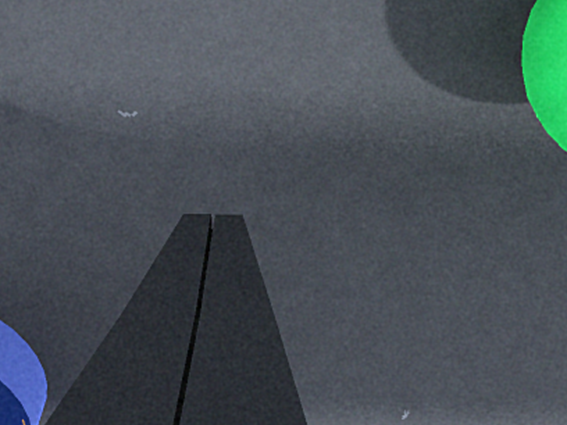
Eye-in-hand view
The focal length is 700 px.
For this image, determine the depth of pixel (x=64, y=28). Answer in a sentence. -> I'd say 13.2 centimetres.
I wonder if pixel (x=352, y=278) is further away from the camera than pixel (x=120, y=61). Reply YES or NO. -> YES
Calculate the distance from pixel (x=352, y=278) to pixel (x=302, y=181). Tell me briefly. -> Just about 3.2 centimetres.
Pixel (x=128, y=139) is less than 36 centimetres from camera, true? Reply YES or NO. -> YES
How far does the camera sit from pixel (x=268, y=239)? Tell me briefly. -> Roughly 16.5 centimetres.
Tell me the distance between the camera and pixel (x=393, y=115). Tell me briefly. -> Close to 14.5 centimetres.
